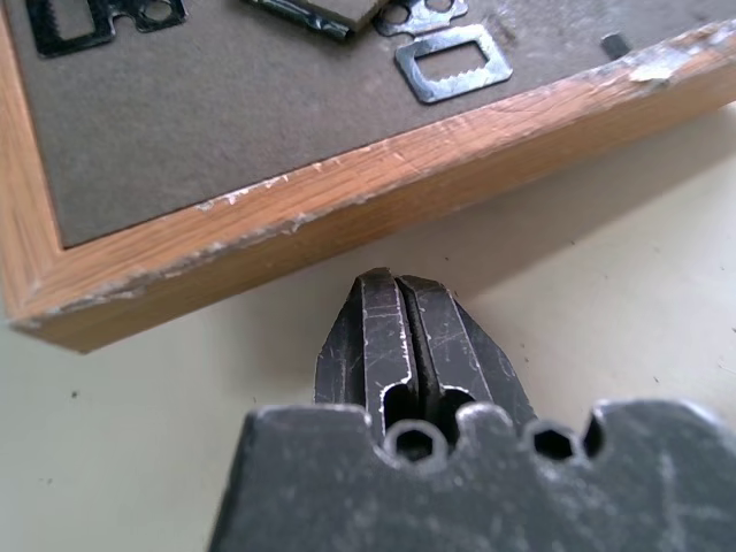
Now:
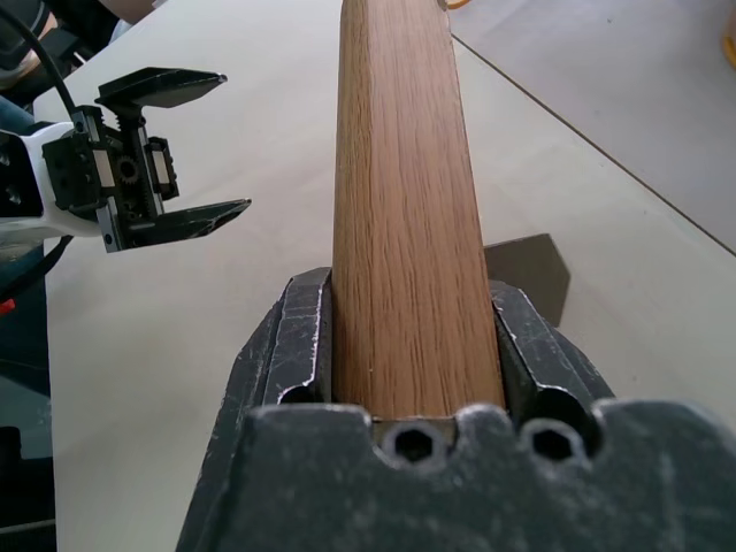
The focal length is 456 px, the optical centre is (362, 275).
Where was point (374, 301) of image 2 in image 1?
moved
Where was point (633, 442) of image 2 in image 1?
on the gripper
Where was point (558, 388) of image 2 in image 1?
on the gripper
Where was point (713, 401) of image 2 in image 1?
out of view
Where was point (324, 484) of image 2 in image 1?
on the gripper
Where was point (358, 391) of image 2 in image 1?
on the gripper
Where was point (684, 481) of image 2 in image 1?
on the gripper
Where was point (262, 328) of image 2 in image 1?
on the gripper
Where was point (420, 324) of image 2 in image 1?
moved
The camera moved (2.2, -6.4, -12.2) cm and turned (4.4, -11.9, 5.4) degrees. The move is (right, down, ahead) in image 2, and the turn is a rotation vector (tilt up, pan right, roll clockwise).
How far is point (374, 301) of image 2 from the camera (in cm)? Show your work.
Same point in image 1: it moved, so can't triangulate
Depth ≈ 7.5 cm
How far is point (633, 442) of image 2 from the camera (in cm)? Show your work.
Same point in image 1: it moves with the camera, so can't triangulate
Depth ≈ 5.3 cm
